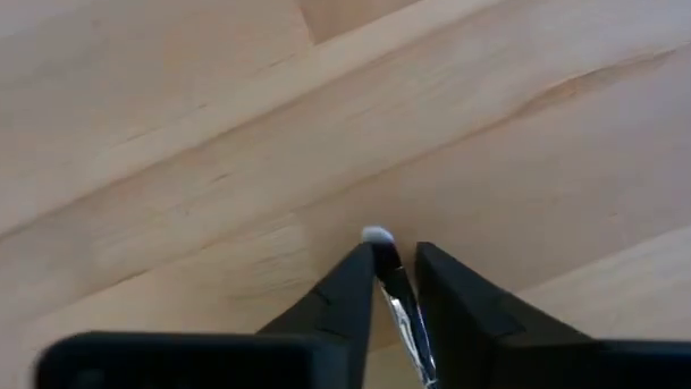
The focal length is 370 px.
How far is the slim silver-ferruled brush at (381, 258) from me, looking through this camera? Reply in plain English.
Estimated at 107 millimeters.
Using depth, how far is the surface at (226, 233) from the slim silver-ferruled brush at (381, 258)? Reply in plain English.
My estimate is 47 millimeters.
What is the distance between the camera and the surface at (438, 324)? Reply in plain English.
About 82 millimeters.
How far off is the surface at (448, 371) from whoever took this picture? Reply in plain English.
Maybe 78 millimeters.
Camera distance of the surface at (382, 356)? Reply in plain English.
That's 103 millimeters.
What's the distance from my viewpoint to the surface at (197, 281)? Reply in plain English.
About 110 millimeters.
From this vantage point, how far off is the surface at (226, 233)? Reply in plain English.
Around 110 millimeters.
